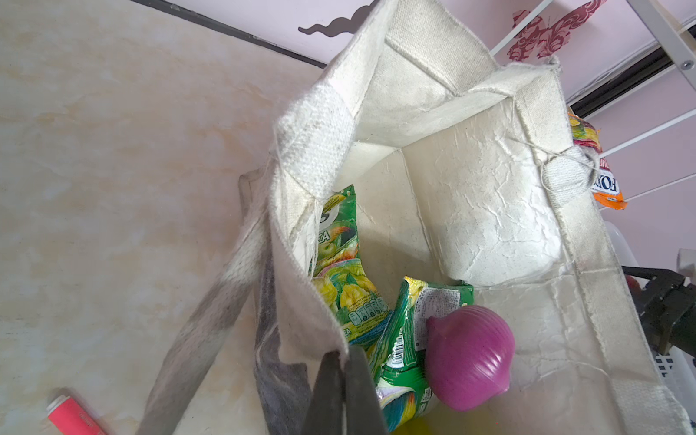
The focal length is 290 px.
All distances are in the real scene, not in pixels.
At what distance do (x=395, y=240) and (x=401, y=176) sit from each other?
76mm

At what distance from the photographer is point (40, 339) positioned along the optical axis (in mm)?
240

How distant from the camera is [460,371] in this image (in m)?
0.208

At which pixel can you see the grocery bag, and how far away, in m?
(311, 143), 0.113 m

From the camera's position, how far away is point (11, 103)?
0.283 meters

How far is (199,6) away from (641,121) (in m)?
0.946

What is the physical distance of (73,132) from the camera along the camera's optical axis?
0.988 ft

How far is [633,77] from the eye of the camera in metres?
0.672

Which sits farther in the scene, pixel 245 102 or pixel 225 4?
pixel 225 4

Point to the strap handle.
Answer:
(199, 342)

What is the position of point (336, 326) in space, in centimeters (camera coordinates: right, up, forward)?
(-0.4, -3.0, 8.7)

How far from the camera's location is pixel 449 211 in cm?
30.1

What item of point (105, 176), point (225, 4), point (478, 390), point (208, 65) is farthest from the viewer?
point (225, 4)

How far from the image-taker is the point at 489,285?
29.9 cm

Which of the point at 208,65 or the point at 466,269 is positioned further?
the point at 208,65

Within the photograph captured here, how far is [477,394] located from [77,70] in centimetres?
50.1

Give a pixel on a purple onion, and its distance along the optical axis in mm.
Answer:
[468,355], 206 mm

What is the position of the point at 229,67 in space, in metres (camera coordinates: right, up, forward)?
(-0.181, 0.214, 0.427)

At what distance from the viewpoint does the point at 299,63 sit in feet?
1.649

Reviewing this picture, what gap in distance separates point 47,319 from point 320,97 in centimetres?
30.6
